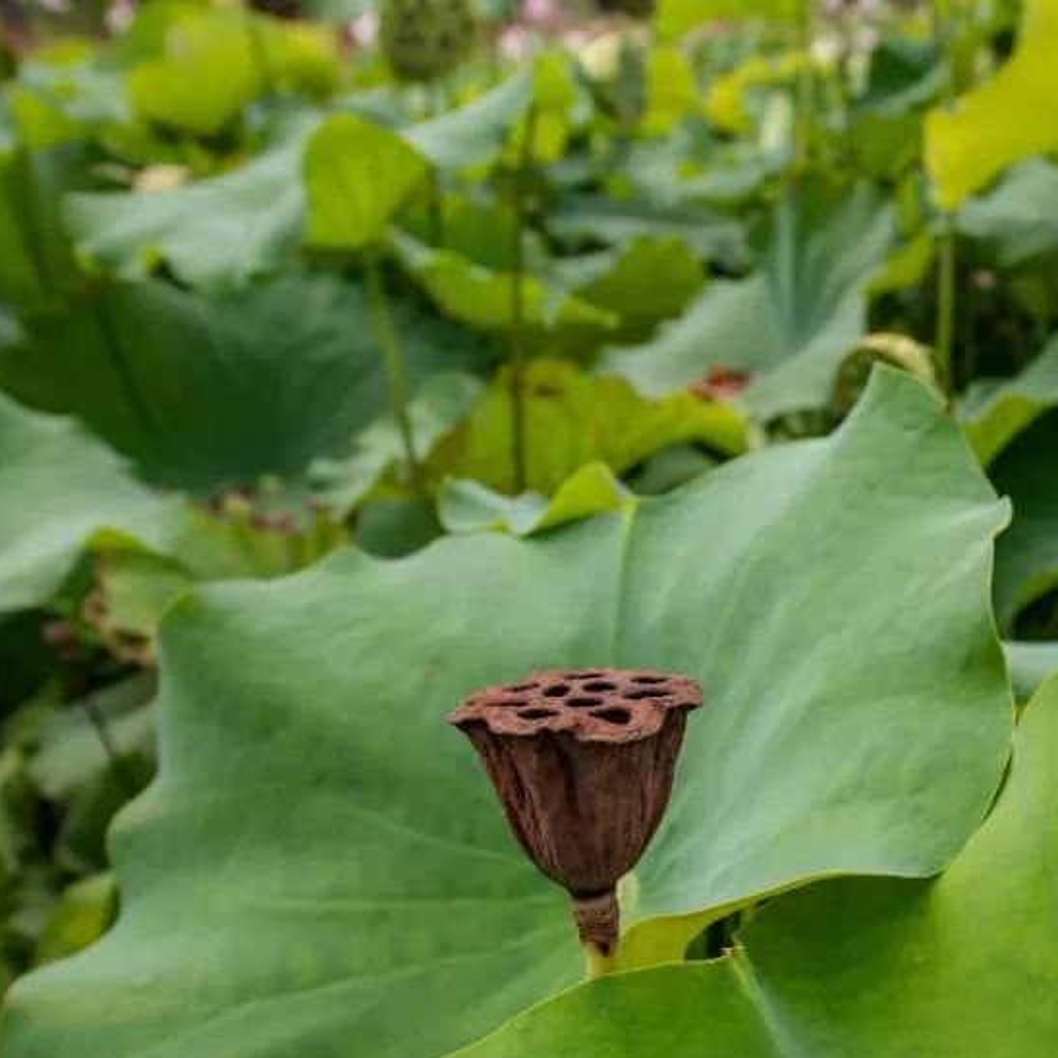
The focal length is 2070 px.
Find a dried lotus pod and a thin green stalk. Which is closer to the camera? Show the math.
Dried lotus pod: at (582, 775), depth: about 64.6 cm
Thin green stalk: at (520, 304), depth: about 160.7 cm
Compare the depths: 64.6 < 160.7
Closer: dried lotus pod
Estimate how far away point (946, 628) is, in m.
0.796
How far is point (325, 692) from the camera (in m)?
0.970
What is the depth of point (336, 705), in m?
0.962
